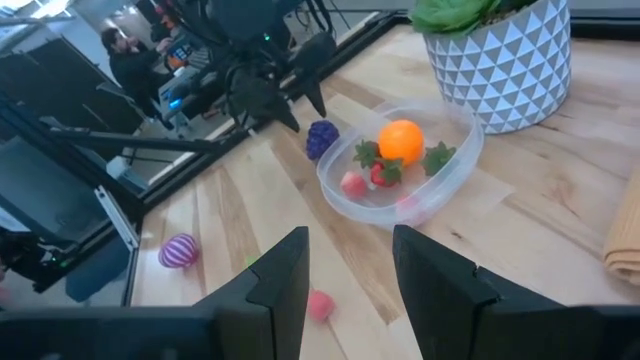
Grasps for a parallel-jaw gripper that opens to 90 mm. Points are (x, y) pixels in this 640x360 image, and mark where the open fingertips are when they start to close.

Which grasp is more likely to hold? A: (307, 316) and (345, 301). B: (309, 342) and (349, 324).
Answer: A

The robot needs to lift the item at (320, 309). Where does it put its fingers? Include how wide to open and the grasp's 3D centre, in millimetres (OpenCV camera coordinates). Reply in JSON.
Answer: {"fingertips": [[311, 309], [342, 309]], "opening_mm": 36, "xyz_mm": [6, 125, 318]}

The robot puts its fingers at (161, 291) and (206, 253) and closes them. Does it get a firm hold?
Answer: No

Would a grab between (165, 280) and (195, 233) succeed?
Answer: Yes

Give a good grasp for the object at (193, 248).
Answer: [[161, 273], [204, 239]]

